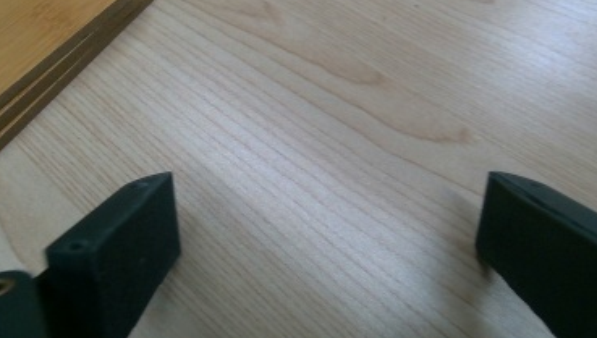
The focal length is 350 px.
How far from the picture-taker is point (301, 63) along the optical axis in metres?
0.123

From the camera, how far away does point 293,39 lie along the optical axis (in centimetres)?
12.7

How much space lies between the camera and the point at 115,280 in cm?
6.2

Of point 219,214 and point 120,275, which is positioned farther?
point 219,214

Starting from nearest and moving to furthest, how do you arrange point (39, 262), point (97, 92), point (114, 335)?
point (114, 335), point (39, 262), point (97, 92)

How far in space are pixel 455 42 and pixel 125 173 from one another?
12.1 cm

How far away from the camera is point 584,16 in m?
0.130

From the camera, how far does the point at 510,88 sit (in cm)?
11.9

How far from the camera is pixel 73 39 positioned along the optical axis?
11.6 centimetres

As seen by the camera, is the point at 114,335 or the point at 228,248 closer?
the point at 114,335

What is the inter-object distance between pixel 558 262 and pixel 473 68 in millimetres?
79

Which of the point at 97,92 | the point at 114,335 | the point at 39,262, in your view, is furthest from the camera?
the point at 97,92

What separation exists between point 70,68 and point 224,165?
0.212 feet

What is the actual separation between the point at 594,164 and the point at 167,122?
0.135 meters

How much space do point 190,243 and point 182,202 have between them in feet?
0.041

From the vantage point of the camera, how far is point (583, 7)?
13.2 cm

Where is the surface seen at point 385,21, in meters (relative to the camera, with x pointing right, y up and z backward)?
(0.032, 0.055, -0.130)

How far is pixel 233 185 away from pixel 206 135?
0.020m

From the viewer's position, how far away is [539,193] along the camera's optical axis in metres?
0.073

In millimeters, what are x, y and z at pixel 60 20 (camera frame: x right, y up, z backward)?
(-82, 51, -120)

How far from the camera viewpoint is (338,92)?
118mm

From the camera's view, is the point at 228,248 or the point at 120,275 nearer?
the point at 120,275

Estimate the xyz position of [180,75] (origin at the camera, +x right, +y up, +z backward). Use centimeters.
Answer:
(-4.1, 3.2, -12.1)
